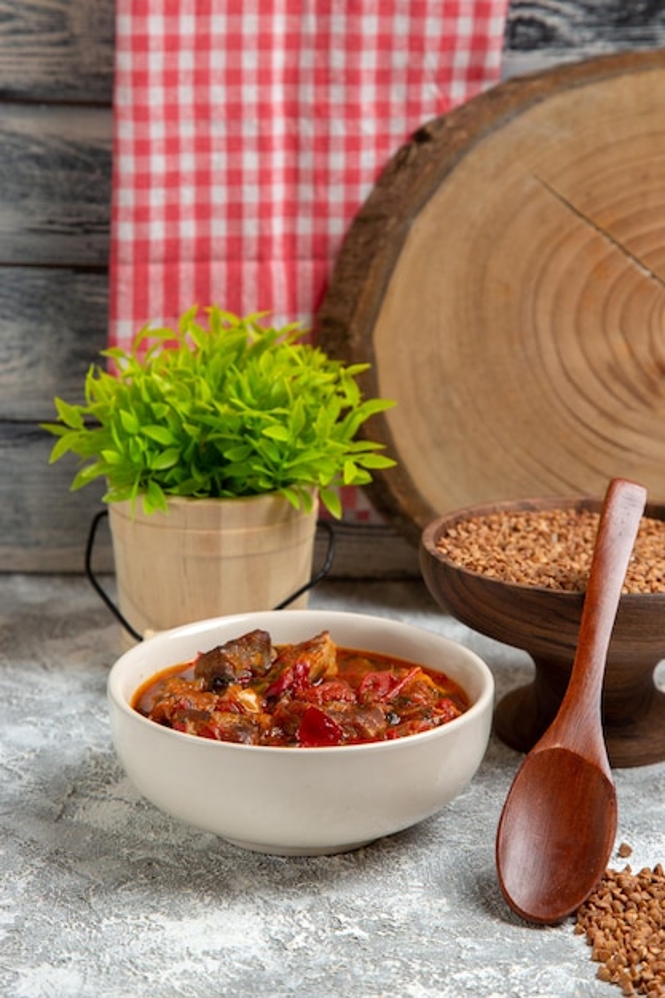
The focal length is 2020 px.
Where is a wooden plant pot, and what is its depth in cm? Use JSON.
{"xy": [209, 558], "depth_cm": 100.3}
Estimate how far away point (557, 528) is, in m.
0.997
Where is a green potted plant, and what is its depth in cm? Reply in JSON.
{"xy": [216, 459], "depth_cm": 101.0}
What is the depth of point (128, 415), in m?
0.982
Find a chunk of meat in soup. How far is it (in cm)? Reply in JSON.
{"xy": [235, 662], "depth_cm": 87.2}
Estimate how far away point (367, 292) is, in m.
1.134
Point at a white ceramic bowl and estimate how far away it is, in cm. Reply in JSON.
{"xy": [300, 775], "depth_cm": 79.0}
